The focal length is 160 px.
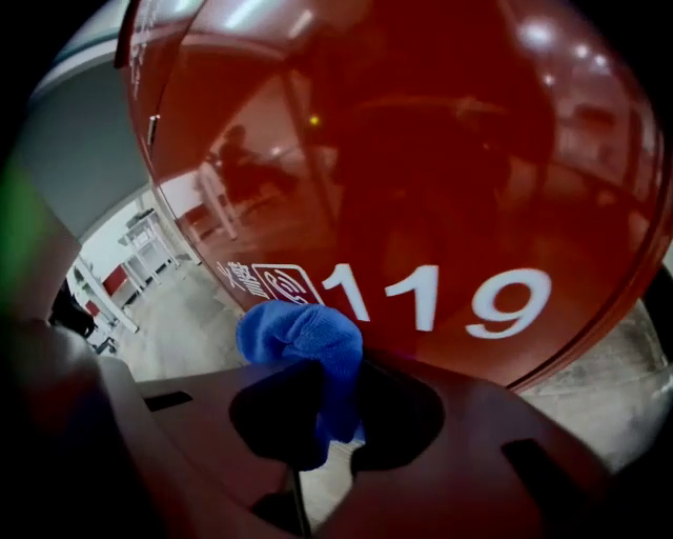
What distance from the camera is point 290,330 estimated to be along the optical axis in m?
0.10

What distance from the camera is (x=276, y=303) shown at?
10.8 cm

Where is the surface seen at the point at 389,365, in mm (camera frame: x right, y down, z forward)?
(28, 53, 79)

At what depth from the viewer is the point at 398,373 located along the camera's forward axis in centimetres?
7.1

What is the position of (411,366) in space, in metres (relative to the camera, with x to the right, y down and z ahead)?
(0.040, 0.053, 0.076)

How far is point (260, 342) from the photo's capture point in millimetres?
104

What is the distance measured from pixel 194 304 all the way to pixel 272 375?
2.424ft

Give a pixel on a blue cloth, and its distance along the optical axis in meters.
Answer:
[306, 342], 0.093 meters

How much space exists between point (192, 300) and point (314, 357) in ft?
2.60

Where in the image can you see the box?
(421, 159)

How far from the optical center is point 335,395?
87 mm

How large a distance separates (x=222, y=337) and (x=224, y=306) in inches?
5.09

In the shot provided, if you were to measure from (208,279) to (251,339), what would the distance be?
31.96 inches

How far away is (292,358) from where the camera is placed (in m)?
0.09

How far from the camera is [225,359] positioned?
0.901 feet

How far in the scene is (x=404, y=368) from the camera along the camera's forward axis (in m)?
0.07
